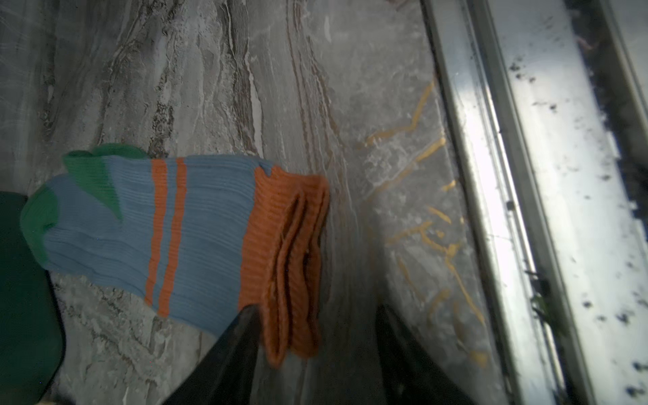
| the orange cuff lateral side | left |
